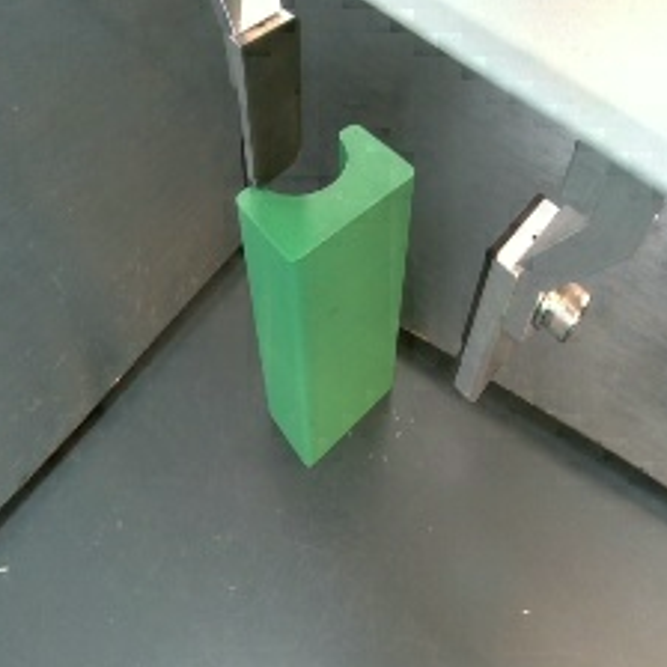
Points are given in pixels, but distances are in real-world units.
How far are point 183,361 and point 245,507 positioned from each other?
0.078 m

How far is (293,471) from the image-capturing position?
224 mm

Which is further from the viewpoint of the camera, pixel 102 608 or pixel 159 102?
pixel 159 102

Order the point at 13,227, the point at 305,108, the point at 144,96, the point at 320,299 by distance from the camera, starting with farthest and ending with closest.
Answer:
the point at 305,108, the point at 144,96, the point at 13,227, the point at 320,299

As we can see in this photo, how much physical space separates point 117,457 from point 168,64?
0.170 metres

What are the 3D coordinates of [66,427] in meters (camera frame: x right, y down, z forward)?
(-0.130, 0.034, 0.225)

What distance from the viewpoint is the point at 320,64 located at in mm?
281

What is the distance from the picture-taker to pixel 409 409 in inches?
9.49

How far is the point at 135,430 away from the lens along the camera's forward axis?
0.236 m

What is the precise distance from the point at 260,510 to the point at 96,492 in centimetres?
7.9

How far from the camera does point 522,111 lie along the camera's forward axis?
0.234 m

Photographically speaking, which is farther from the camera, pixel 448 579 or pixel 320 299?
pixel 448 579

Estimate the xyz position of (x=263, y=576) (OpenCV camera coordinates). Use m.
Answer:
(-0.030, 0.079, 0.199)

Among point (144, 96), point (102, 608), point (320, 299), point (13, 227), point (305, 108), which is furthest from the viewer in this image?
point (305, 108)

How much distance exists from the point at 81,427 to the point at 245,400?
0.084 metres

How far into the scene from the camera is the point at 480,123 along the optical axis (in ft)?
0.795

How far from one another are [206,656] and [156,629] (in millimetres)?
23

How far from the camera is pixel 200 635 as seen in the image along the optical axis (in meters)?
0.187

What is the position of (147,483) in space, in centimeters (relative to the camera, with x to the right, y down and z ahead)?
(-8.9, 5.4, 22.1)

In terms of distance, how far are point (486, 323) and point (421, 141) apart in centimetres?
15.4

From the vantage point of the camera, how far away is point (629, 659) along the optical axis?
181mm

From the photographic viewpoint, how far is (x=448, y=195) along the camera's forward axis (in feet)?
0.813

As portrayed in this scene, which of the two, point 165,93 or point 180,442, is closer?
point 180,442
